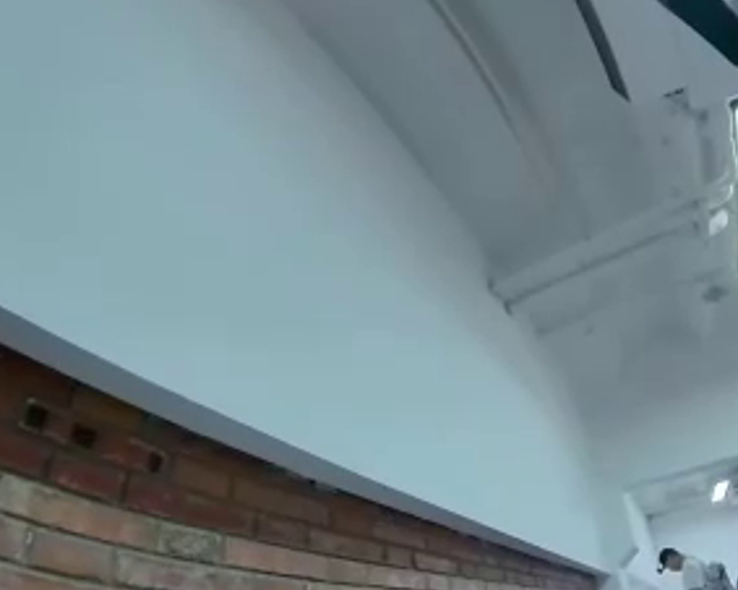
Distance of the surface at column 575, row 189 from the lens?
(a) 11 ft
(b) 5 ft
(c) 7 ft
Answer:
c
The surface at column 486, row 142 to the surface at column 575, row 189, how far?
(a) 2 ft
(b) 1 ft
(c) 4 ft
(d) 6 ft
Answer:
a
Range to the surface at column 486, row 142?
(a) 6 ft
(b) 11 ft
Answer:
a
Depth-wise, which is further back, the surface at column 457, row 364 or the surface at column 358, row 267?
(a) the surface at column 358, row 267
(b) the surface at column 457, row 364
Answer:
b
